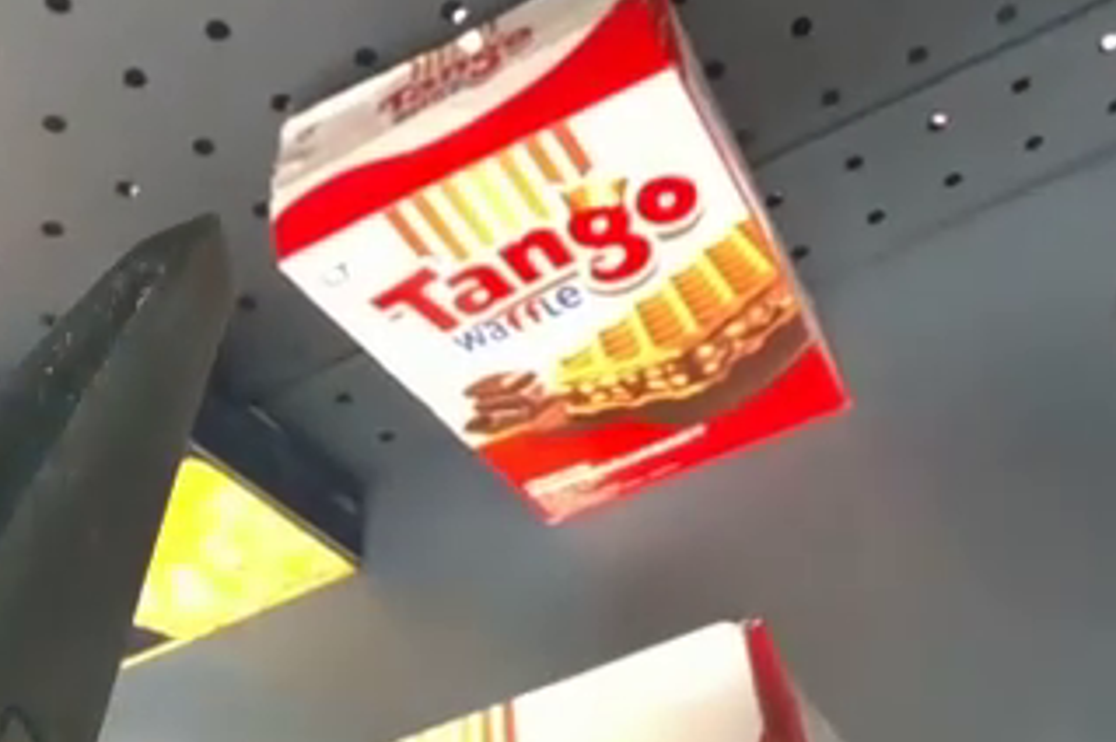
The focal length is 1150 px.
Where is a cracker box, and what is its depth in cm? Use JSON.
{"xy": [526, 236], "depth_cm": 26.1}
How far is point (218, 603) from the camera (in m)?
0.37
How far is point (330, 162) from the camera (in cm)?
26.3
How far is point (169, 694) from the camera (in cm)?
37.9
